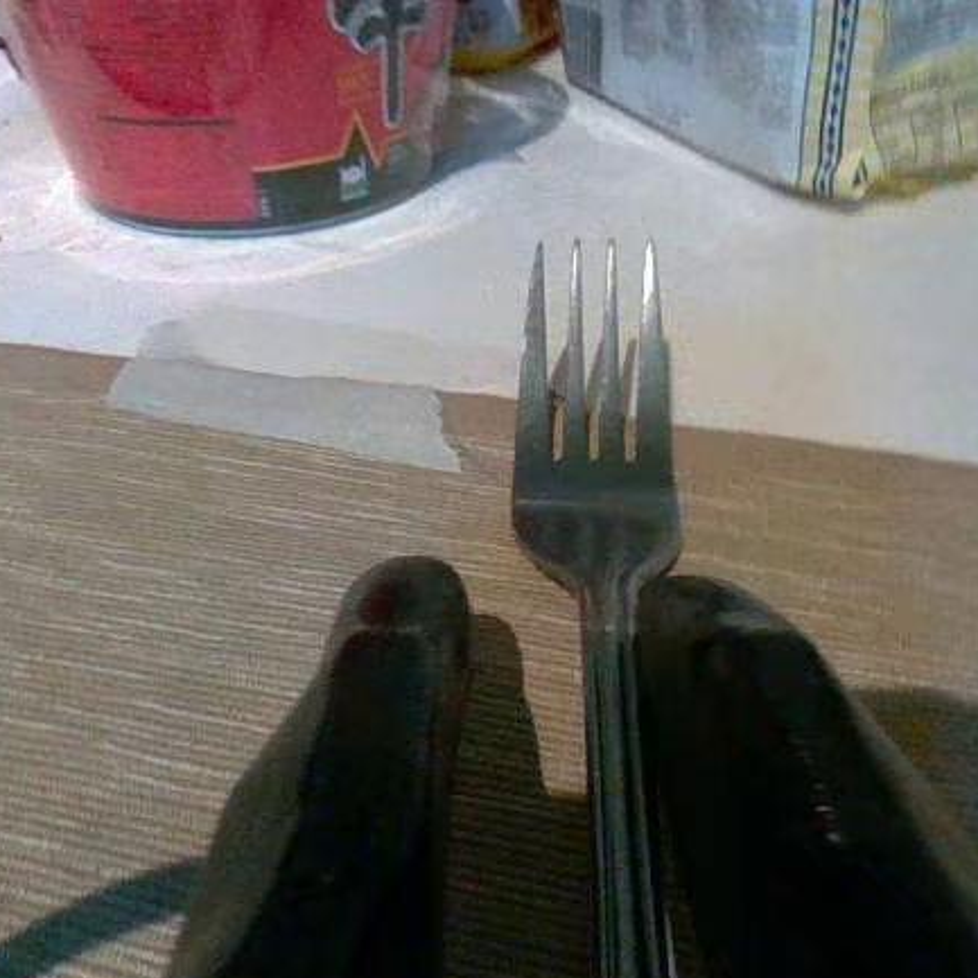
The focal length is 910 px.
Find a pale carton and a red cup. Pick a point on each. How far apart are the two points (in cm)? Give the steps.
Pale carton: pixel (816, 80), depth ≈ 21.2 cm
Red cup: pixel (242, 105), depth ≈ 20.2 cm
Difference in the image plane ≈ 13.2 cm
Depth difference = 21.2 - 20.2 = 1.0 cm
Total distance = √(difference in the image plane² + depth difference²) = √(13.2² + 1.0²) = 13.2 cm
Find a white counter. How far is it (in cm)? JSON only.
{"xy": [933, 317], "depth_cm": 18.7}
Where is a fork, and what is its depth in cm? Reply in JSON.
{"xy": [599, 486], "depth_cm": 14.4}
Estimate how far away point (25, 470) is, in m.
0.152
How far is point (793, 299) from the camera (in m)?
0.195
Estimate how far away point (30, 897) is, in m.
0.096
